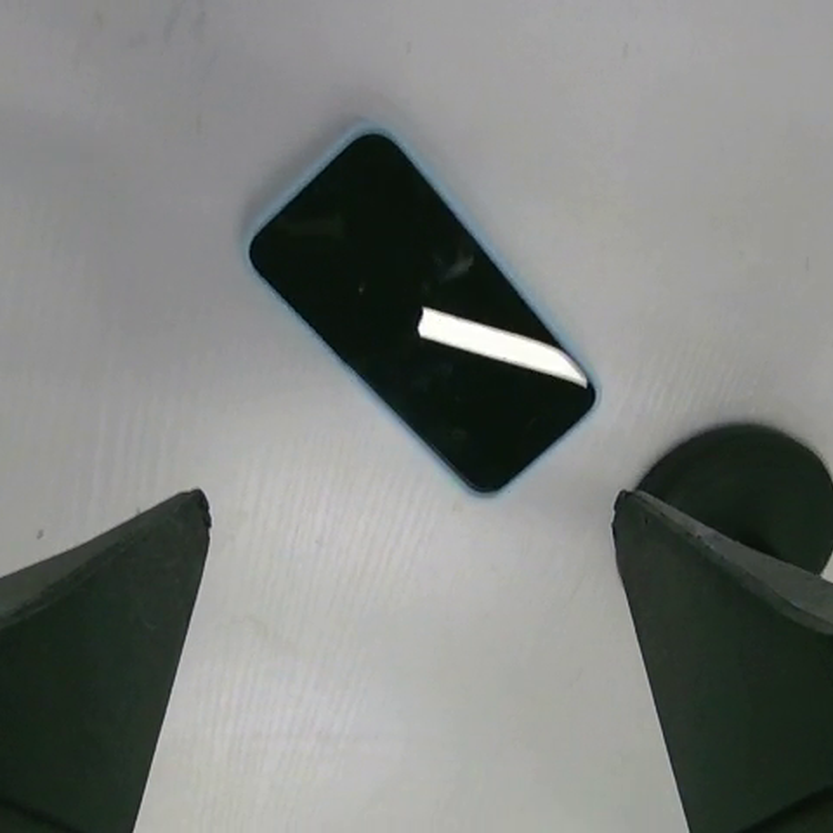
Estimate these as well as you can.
Q1. State the lateral offset of the phone located at (365,250) with respect to the gripper tips. In centimeters, please. Count right as positive.
A1. -1.8

Q2. Forward gap along the gripper's axis between gripper tips and the phone located at (365,250)? In centimeters, please.
A2. 13.5

